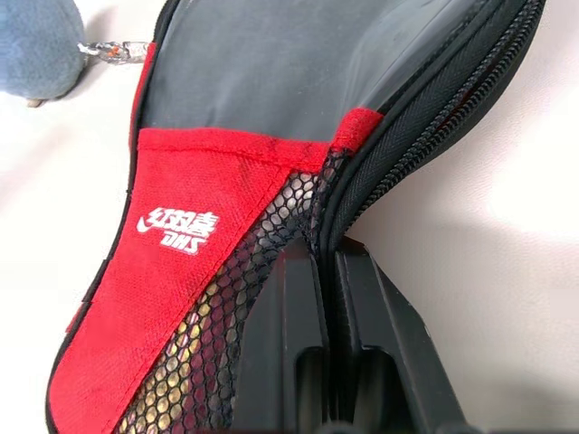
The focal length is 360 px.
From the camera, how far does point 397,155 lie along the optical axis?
8.0 centimetres

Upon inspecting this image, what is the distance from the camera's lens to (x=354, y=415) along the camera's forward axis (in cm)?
6.6

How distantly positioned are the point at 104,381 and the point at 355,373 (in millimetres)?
99

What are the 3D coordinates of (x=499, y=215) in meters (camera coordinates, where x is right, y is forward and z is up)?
(0.061, 0.101, 0.000)

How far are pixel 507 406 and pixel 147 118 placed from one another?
0.606ft

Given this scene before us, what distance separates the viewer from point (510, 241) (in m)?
0.098

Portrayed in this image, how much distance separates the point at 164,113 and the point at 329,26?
0.294 ft

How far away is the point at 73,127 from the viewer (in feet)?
0.875

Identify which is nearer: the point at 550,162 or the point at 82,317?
the point at 550,162

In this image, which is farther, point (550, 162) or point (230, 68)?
point (230, 68)

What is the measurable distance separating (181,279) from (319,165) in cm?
5.9

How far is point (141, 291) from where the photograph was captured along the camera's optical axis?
129 millimetres

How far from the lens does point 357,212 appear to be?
0.278 feet

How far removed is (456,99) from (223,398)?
0.092m

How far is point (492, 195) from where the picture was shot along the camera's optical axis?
0.337 feet

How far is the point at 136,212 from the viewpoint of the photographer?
150 mm

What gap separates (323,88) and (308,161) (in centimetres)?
3.6

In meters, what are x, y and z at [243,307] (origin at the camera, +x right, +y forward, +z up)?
(-0.012, 0.102, -0.026)

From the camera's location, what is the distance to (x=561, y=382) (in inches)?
3.33

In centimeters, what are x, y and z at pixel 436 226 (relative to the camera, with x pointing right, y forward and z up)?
(4.5, 10.5, -0.3)

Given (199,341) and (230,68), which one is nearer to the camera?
(199,341)
